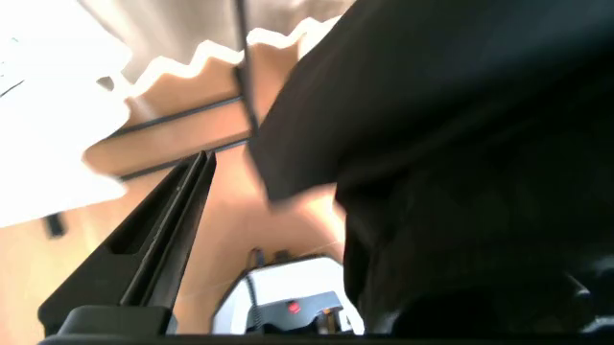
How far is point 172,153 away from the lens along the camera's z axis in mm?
1155

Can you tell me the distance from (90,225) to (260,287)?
0.678 meters

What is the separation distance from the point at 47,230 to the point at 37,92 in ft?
2.539

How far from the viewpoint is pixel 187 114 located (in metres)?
1.182

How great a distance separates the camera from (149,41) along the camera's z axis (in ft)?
3.237

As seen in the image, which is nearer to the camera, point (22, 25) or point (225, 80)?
point (22, 25)

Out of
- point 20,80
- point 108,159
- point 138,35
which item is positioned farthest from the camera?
point 108,159

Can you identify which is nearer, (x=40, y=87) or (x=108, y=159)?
(x=40, y=87)

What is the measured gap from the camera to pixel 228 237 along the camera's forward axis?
1160mm

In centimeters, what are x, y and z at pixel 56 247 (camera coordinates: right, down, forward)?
(-86.1, 26.3, 107.8)

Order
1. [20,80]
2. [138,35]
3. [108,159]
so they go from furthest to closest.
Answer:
[108,159]
[138,35]
[20,80]

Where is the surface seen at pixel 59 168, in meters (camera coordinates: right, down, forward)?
(-0.511, -0.008, 0.651)

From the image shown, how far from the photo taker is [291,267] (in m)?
0.915

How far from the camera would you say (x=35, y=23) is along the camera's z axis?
1.740 feet

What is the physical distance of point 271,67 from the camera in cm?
126.3

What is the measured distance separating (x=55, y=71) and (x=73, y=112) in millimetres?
111

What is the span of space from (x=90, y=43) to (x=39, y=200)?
378mm

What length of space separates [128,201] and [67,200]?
55.3 centimetres

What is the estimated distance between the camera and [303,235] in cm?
120.3

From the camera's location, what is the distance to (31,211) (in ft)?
1.694

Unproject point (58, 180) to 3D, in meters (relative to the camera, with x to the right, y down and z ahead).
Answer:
(-0.473, 0.016, 0.597)

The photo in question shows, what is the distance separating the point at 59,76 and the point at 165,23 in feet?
1.247

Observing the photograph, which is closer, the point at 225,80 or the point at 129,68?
the point at 129,68
